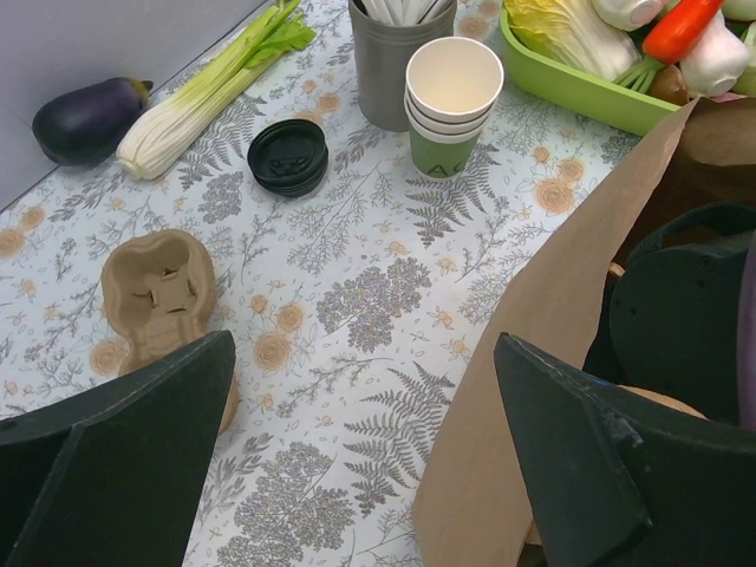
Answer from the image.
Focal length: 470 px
> I need the approach-axis distance from the fingertips to the black lid.
approx. 14.8 in
> sideways offset the black lid vs gripper
left: 3.7 in
